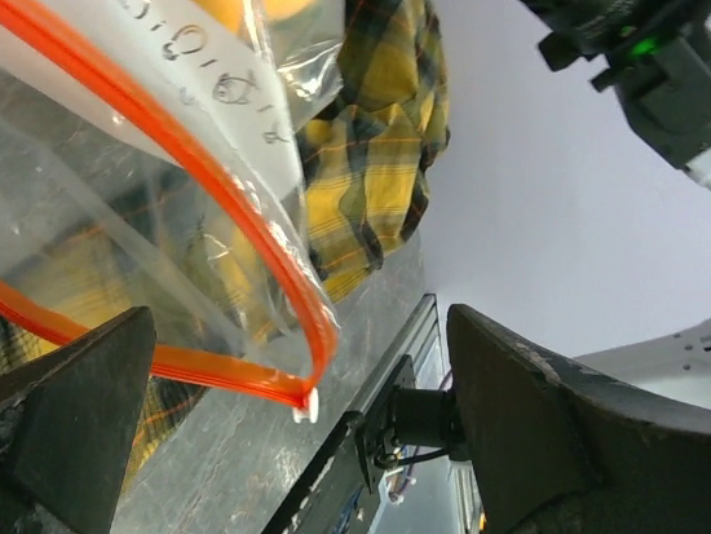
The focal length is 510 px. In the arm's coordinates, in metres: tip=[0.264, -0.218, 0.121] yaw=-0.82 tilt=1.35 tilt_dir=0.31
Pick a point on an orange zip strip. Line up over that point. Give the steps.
Orange zip strip: pixel (3, 0)
Spot straight below the gripper: (60, 324)
Gap right in the picture ≈ -0.079 m
Gap up in the picture ≈ 0.062 m
Picture right, in the arm's axes = (cos(yaw), sin(yaw)) = (cos(-0.82), sin(-0.82)) = (0.682, -0.731)
Picture up, in the arm's axes = (-sin(yaw), cos(yaw)) = (0.731, 0.682)
Move = gap right × picture right + gap up × picture up = -0.079 × (0.682, -0.731) + 0.062 × (0.731, 0.682) = (-0.009, 0.100) m
Target = tip + move = (0.264, -0.218) + (-0.009, 0.100) = (0.255, -0.118) m
Length of the move = √((-0.009)² + 0.100²) = 0.100 m
Lined up before moving (within 0.02 m)? 0.100 ≥ 0.02, so no
